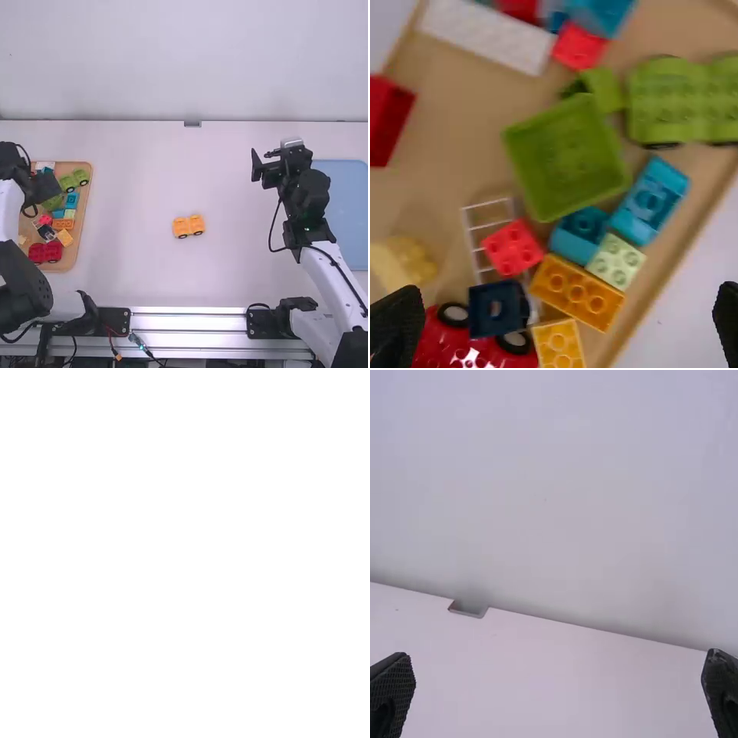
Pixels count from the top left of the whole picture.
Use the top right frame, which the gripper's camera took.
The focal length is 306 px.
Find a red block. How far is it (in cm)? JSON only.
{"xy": [375, 120], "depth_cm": 21.0}
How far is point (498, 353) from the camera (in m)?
0.219
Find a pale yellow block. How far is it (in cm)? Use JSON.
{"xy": [396, 263], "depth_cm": 21.5}
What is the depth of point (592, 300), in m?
0.220
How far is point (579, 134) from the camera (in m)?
0.206
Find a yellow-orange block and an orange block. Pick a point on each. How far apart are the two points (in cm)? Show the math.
Yellow-orange block: pixel (559, 348), depth ~ 22.3 cm
Orange block: pixel (577, 292), depth ~ 22.0 cm
Offset across the image ~ 4.5 cm
Depth offset = 22.3 - 22.0 = 0.3 cm
Total distance = sqrt(offset across the image**2 + depth offset**2) = sqrt(4.5**2 + 0.3**2) = 4.5 cm
